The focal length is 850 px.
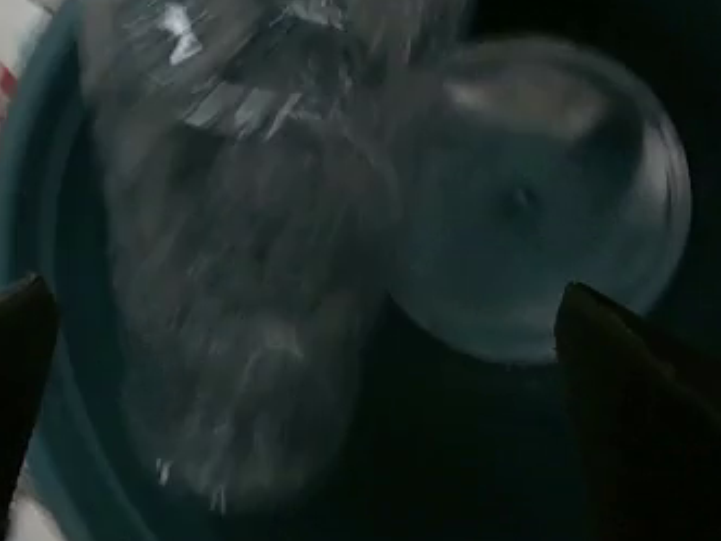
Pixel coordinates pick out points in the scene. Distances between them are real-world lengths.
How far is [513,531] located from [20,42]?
1.307 feet

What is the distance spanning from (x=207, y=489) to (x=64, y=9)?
5.62 inches

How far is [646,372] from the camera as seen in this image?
108 millimetres

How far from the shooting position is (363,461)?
0.977 ft

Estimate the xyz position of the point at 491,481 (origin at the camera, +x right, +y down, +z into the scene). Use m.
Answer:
(0.044, 0.071, 0.295)

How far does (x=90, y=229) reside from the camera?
0.242 metres

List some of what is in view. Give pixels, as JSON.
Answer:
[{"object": "clear white-capped bottle", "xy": [263, 103]}]

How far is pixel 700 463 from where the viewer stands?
0.305 ft

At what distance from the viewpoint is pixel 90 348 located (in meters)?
0.244

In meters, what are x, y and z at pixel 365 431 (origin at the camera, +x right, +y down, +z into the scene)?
(0.002, 0.057, 0.311)

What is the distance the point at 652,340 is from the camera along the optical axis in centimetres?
11.6

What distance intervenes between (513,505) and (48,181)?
6.97 inches

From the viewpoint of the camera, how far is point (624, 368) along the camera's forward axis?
0.383 feet

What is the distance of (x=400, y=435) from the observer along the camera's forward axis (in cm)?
31.4

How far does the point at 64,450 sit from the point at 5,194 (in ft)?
0.233
